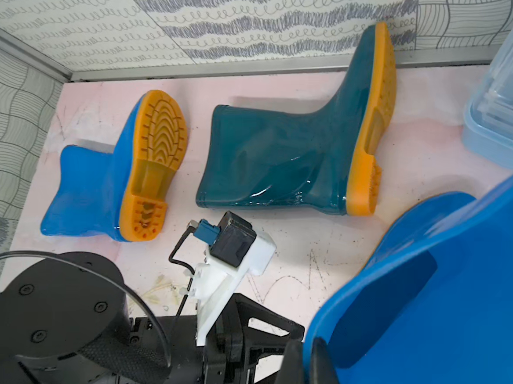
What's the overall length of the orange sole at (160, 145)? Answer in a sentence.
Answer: In real life, the orange sole at (160, 145) is about 22.8 cm long.
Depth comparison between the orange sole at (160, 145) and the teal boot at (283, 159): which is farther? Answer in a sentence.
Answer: Of the orange sole at (160, 145) and the teal boot at (283, 159), the one with the larger depth is the orange sole.
